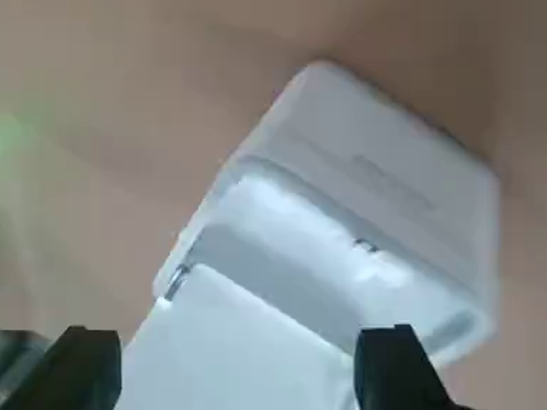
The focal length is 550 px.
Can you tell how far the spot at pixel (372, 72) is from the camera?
~12.9 inches
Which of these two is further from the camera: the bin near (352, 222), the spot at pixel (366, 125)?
the spot at pixel (366, 125)
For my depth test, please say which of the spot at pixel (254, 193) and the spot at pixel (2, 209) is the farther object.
the spot at pixel (2, 209)
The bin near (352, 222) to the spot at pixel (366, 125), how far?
~3.0 inches
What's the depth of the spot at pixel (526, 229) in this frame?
~14.2 inches
